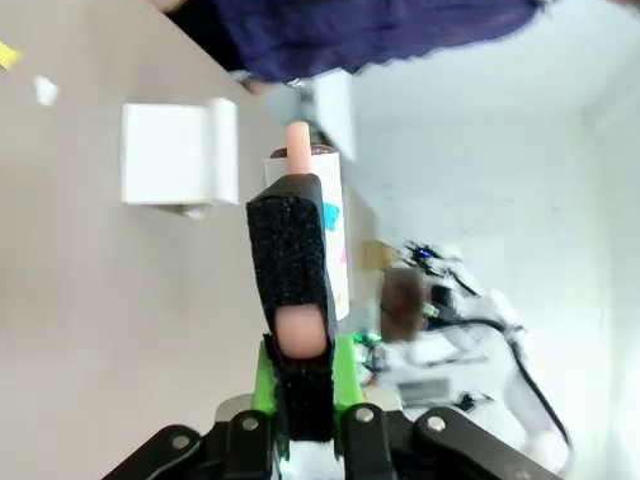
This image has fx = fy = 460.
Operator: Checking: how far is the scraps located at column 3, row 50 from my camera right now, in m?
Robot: 0.267 m
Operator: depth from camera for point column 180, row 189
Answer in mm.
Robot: 443 mm
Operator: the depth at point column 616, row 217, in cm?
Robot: 322.2 cm
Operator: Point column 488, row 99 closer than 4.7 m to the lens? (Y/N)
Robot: Y
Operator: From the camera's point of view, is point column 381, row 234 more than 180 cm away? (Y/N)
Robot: Y
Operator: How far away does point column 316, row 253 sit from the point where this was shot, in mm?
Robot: 117 mm
